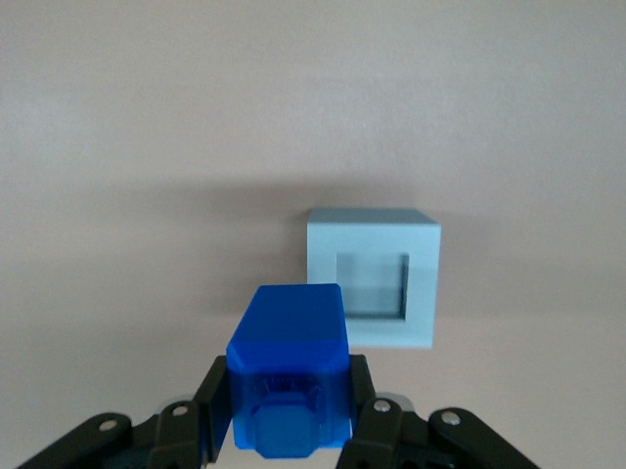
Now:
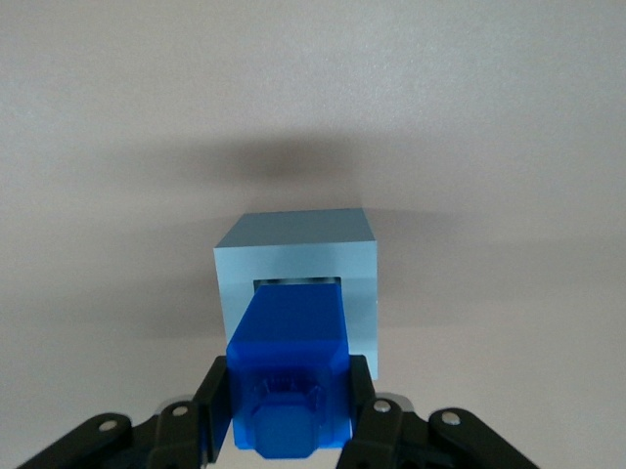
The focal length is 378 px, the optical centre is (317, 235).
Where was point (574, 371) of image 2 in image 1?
[594, 370]
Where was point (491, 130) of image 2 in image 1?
[528, 150]
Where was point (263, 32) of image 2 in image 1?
[344, 58]
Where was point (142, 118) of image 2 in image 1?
[234, 122]
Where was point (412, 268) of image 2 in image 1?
[454, 265]
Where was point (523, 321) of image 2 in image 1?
[549, 320]
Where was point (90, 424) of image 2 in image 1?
on the gripper
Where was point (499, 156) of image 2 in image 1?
[533, 172]
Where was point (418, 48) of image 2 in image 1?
[470, 79]
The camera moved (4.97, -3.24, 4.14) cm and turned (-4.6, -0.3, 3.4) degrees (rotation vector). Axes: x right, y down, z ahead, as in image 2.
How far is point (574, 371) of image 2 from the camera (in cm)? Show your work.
Match in image 1: (594, 370)
Lens distortion: small
With the camera's turn undone = (594, 370) rotated by (4.6, 0.3, -3.4) degrees = (597, 321)
Parallax in y = 321 - 371 = -50 px
Pixels from centre = 321 - 235 = 86 px
Depth = (focal length * move down - pixels from centre * move ahead) / parallax = (378 * (-3.24) - 86 * 4.14) / (-50) = (-1224.72 - 356.04) / (-50) = -1580.76 / (-50) = 31.6 cm
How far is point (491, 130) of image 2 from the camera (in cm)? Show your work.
Match in image 1: (528, 150)
Lens distortion: small
With the camera's turn undone = (528, 150) rotated by (4.6, 0.3, -3.4) degrees = (529, 104)
Parallax in x = 529 - 491 = 38 px
Pixels from centre = 529 - 317 = 212 px
Depth = (focal length * move right - pixels from centre * move ahead) / parallax = (378 * 4.97 - 212 * 4.14) / 38 = (1878.66 - 877.68) / 38 = 1000.98 / 38 = 26.3 cm
